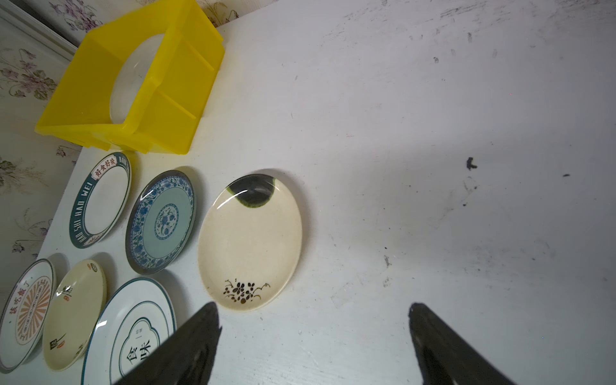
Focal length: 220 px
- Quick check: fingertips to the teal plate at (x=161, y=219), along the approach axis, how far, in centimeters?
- 23.4 centimeters
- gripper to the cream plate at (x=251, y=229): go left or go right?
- Left
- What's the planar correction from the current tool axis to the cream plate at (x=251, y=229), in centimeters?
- Left: 7.5 centimeters, then down: 7.9 centimeters
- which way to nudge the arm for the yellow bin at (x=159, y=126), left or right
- Left
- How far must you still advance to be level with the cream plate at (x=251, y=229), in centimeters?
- 16.7 centimeters
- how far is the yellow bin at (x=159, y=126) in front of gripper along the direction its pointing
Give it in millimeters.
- 275 millimeters
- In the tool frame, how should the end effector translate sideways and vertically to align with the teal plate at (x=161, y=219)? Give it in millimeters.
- Left: 242 millimeters, then down: 110 millimeters
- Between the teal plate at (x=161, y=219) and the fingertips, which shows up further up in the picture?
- The teal plate at (x=161, y=219)
